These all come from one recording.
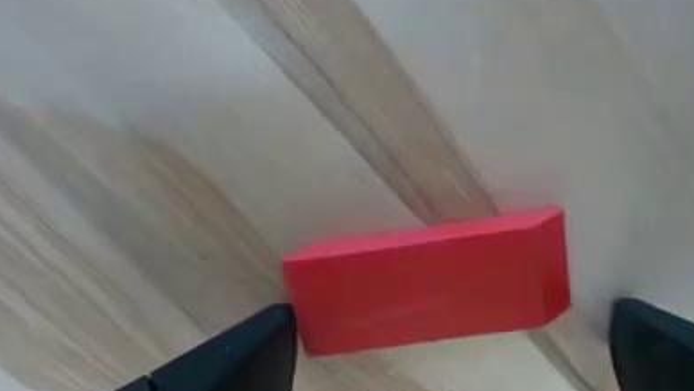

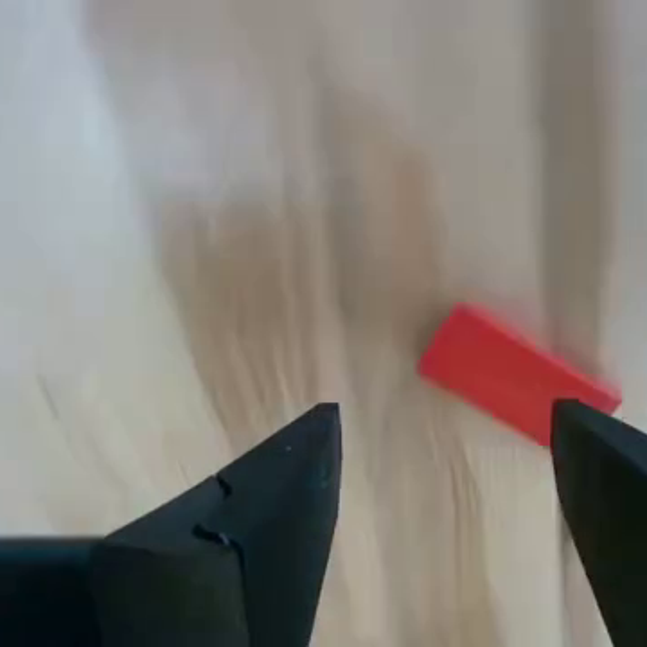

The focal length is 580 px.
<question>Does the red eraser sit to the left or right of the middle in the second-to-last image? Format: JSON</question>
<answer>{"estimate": "right"}</answer>
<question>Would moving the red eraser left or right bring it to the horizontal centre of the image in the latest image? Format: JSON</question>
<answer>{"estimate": "left"}</answer>
